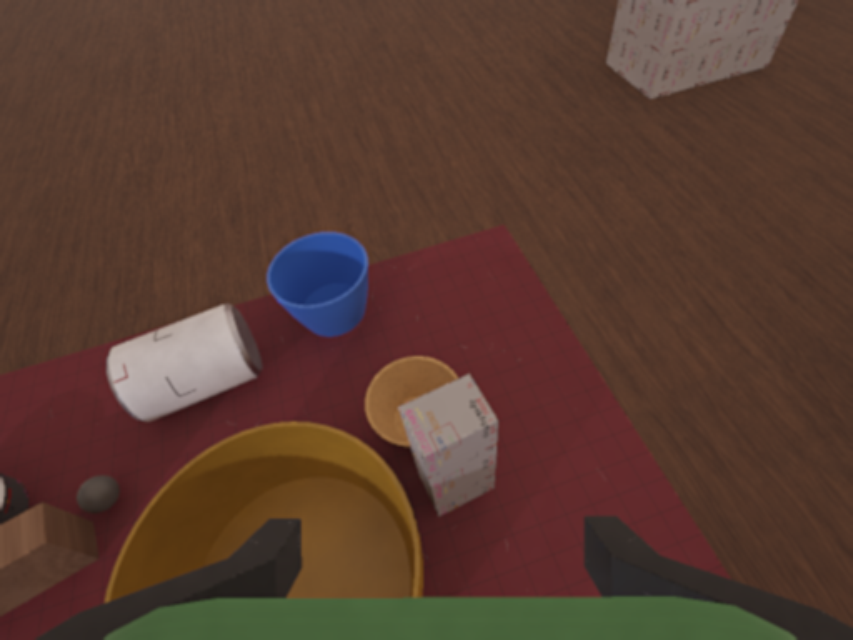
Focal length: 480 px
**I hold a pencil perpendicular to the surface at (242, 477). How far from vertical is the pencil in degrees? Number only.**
79

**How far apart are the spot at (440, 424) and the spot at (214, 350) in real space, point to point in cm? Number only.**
23.3

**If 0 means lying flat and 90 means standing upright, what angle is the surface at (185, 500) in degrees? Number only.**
86

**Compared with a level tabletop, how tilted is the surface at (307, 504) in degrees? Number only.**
0

